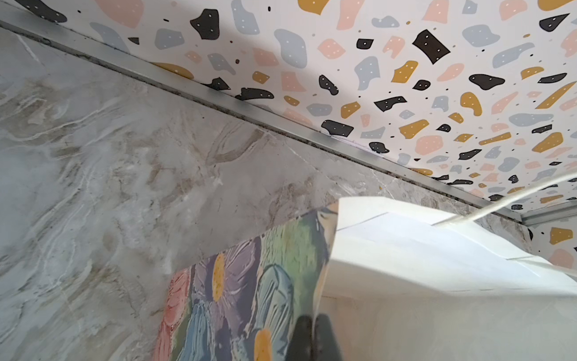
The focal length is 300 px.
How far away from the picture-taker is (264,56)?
1.222 ft

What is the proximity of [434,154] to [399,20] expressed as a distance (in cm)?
31.5

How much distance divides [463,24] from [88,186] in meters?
0.423

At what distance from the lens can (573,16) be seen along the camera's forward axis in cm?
29.0

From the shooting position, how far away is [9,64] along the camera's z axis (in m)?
0.306

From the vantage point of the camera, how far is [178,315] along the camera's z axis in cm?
24.0

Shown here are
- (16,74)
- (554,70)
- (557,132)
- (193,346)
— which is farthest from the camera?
(557,132)

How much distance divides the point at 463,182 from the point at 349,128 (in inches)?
13.52

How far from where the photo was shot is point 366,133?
51.1 centimetres

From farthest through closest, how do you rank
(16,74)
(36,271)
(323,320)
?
(16,74) → (36,271) → (323,320)

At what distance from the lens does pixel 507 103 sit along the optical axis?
418 millimetres

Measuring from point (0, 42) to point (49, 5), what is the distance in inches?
2.37

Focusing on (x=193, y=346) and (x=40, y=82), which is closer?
(x=193, y=346)

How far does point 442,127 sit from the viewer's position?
1.572 feet

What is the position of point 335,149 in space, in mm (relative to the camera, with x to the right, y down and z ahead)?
(81, -48, 492)

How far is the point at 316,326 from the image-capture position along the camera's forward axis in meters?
0.088

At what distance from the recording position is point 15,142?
0.954ft

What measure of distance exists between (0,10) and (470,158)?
70.8 centimetres

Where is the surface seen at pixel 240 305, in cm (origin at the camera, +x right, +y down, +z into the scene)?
(-2.0, 5.1, 13.7)

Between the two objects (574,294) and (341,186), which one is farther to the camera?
(341,186)

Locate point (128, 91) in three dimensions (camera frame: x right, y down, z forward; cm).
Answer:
(-18.2, -9.6, 35.2)

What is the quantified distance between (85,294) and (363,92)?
0.381 metres

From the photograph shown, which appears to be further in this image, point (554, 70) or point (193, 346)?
point (554, 70)
